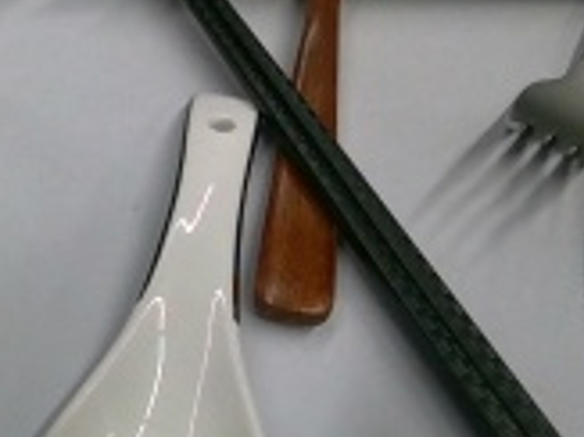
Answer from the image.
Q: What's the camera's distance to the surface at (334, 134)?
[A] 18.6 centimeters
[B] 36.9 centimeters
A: A
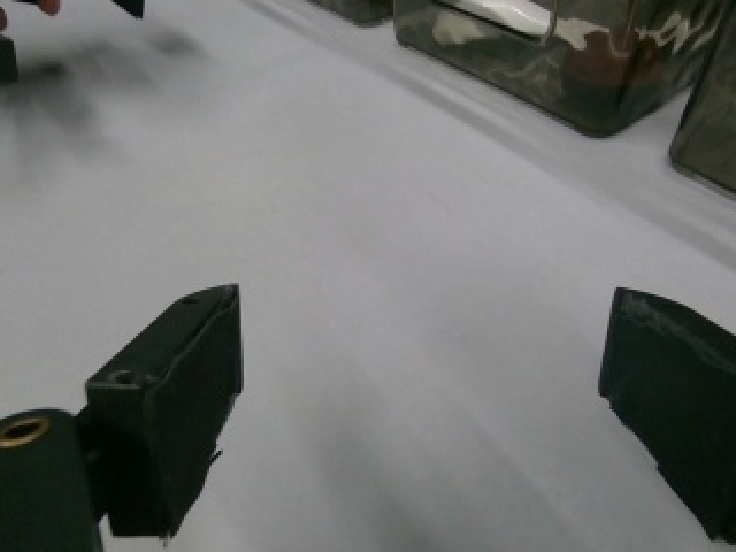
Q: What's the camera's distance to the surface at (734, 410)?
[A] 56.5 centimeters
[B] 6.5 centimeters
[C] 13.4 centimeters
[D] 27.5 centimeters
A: B
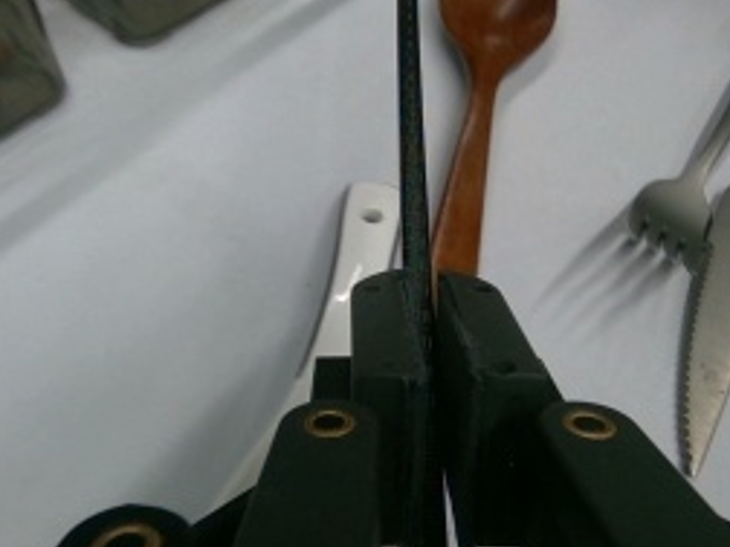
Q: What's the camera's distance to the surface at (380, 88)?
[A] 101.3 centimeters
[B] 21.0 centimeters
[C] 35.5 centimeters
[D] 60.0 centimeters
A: B
